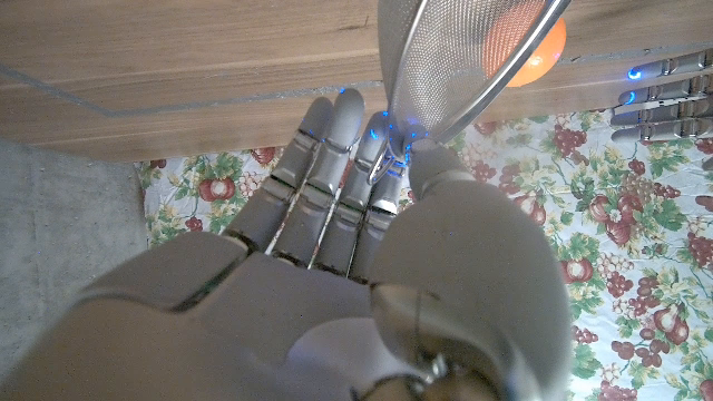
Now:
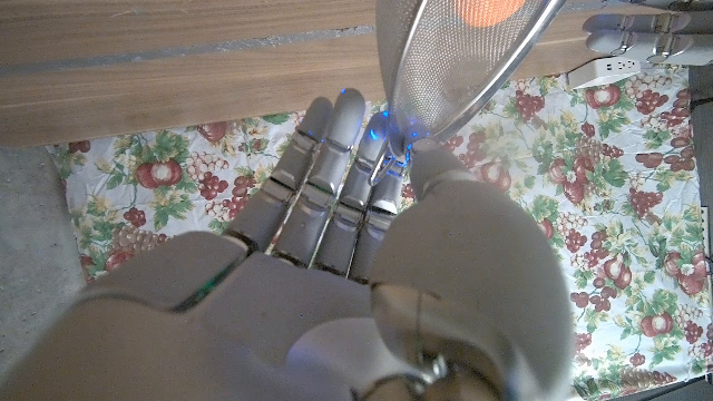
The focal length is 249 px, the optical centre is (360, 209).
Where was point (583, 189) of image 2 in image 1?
[629, 230]
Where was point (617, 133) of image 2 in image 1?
[673, 172]
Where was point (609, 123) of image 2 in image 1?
[663, 160]
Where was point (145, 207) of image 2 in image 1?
[203, 217]
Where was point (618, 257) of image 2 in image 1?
[672, 308]
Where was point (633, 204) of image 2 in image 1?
[692, 250]
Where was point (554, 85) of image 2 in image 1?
[598, 120]
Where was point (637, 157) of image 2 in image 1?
[698, 199]
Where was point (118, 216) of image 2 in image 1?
[181, 223]
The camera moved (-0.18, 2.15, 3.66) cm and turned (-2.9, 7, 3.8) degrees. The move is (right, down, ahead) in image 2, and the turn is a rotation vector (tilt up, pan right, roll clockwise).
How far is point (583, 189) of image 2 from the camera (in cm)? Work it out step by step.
Match in image 1: (629, 230)
Lens distortion: small
With the camera's turn undone = (629, 230) rotated by (2.9, -7, -3.8) degrees = (571, 201)
Parallax in x = 571 − 583 = -12 px
Pixels from centre = 571 − 360 = 211 px
Depth = (focal length × move right − pixels from centre × move ahead) ÷ parallax = (249 × (-0.18) − 211 × 3.66) ÷ (-12) = (-44.82 − 772.26) ÷ (-12) = -817.08 ÷ (-12) = 68.1 cm
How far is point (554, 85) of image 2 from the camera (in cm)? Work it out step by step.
Match in image 1: (598, 120)
Lens distortion: small, but non-square pixels can throw off triangulation
Depth by eye ≈ 67.8 cm
